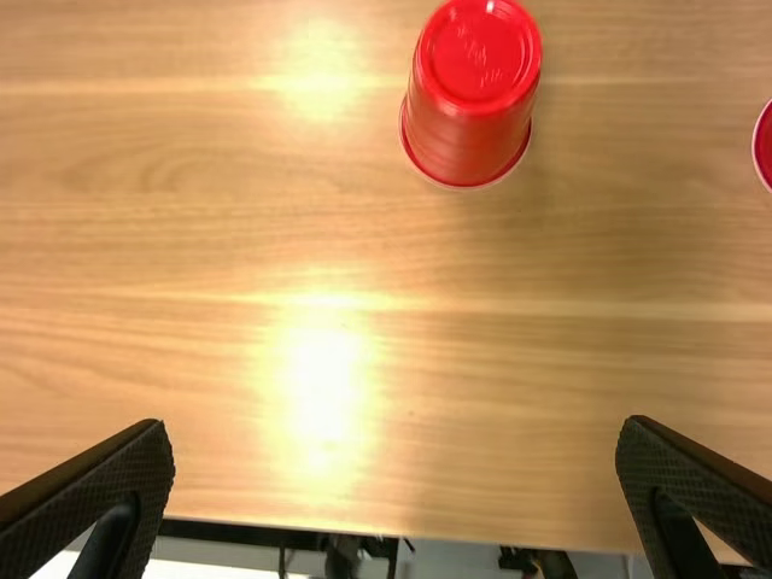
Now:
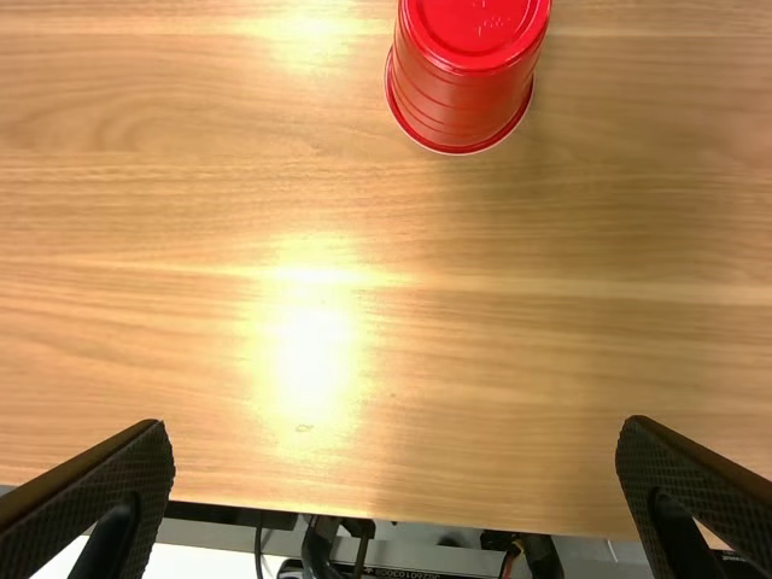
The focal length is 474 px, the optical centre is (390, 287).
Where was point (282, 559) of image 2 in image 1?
[306, 576]
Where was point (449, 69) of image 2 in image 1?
[456, 114]
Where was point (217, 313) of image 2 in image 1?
[247, 337]
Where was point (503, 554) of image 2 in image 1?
[520, 572]
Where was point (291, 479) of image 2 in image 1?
[315, 497]
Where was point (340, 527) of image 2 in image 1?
[360, 549]
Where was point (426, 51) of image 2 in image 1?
[436, 99]
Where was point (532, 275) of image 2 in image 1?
[538, 297]
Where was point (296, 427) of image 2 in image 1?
[319, 445]
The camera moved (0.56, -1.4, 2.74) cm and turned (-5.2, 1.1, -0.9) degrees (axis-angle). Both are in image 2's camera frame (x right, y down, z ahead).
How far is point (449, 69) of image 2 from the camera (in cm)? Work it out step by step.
Same point in image 1: (456, 114)
Lens distortion: small
Without the rotation = (456, 114) rotated by (5.2, -1.1, 0.9) degrees = (452, 65)
Shift in y = 65 - 69 = -4 px, too small to triangulate
Depth by eye ~ 20.4 cm
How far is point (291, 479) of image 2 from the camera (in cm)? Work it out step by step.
Same point in image 1: (315, 497)
Lens distortion: small
Without the rotation = (315, 497) rotated by (5.2, -1.1, 0.9) degrees = (306, 447)
Shift in y = 447 - 479 = -32 px
Pixels from centre = 447 - 287 = 160 px
Depth = (focal length * move down - pixels from centre * move ahead) / shift = (474 * (-1.4) - 160 * 2.74) / (-32) = (-663.6 - 438.4) / (-32) = -1102 / (-32) = 34.4 cm
